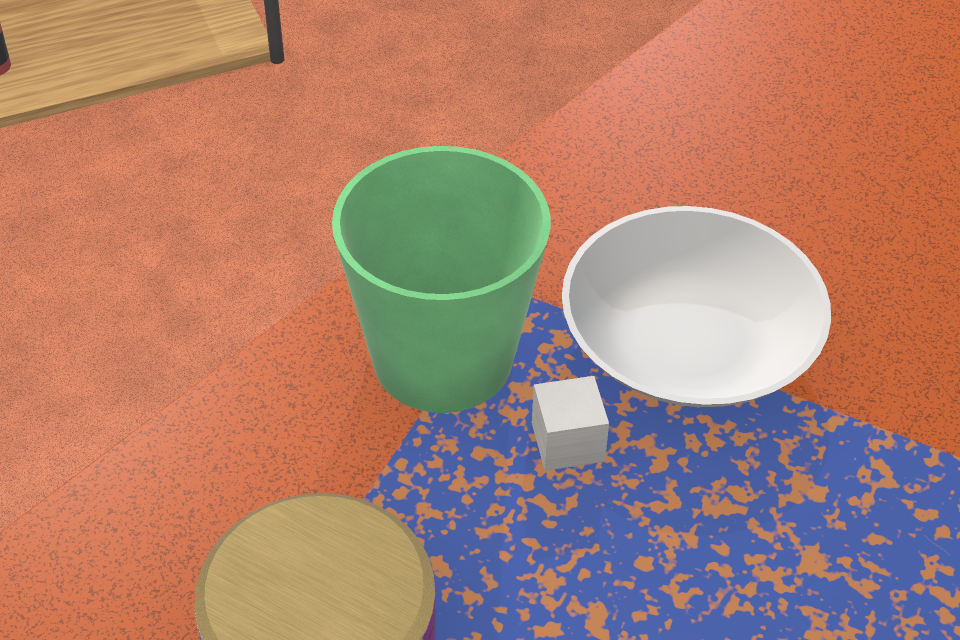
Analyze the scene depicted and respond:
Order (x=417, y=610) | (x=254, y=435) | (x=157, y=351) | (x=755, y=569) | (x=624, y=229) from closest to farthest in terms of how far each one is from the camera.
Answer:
(x=417, y=610)
(x=755, y=569)
(x=254, y=435)
(x=624, y=229)
(x=157, y=351)

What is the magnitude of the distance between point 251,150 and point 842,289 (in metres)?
1.473

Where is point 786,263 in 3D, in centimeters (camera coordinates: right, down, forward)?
(13.2, -2.4, 70.1)

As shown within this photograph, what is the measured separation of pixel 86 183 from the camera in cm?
206.3

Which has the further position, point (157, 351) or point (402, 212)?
point (157, 351)

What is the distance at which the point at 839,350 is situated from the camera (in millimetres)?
697

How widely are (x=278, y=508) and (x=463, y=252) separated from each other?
148 millimetres

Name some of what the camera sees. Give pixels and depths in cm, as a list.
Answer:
- bowl [696,306]: 70.6 cm
- cup [441,249]: 68.5 cm

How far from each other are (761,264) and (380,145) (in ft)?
4.739

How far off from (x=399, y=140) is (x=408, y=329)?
59.95 inches

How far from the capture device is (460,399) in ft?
2.175

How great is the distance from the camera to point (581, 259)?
0.694 m

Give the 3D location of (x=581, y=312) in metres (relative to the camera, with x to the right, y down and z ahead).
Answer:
(0.043, -0.003, 0.685)

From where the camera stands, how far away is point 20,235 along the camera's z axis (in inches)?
78.74

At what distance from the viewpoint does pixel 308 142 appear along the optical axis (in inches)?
83.39

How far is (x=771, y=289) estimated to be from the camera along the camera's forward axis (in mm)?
703

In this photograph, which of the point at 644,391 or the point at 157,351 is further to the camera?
the point at 157,351

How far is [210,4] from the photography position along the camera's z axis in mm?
2284
